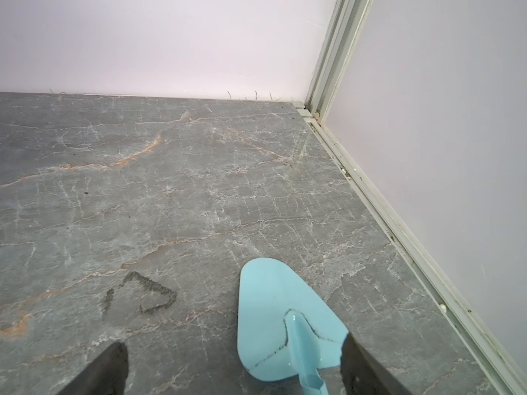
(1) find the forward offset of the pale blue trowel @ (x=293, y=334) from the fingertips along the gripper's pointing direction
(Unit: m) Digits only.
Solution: 0.042
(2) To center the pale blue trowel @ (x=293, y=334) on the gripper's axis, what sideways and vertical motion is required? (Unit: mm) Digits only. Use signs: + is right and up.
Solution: [+37, -41]
